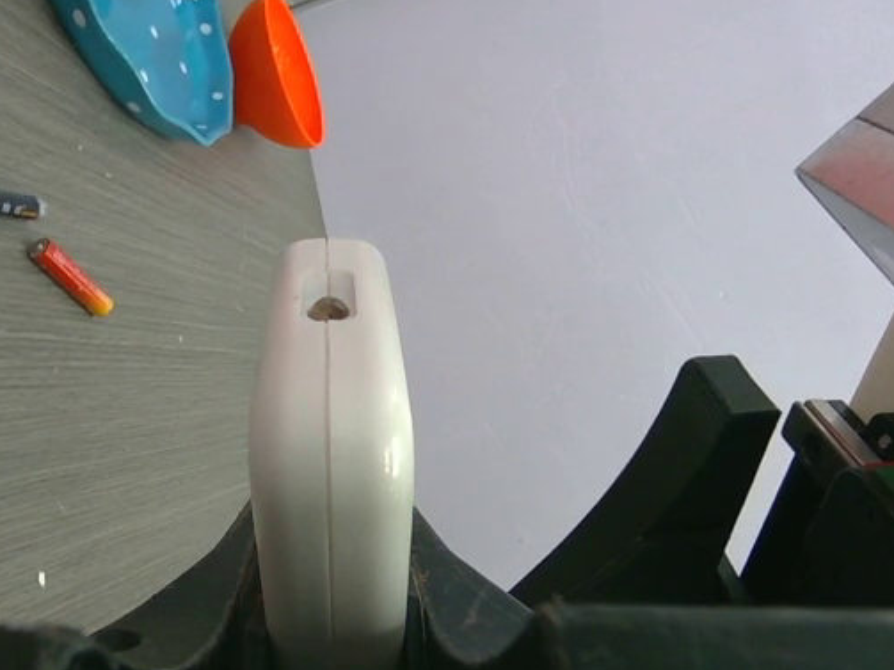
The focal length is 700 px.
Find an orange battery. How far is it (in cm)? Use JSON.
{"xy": [43, 253], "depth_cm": 27.5}
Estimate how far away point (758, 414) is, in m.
0.129
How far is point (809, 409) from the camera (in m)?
0.137
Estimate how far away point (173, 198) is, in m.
0.410
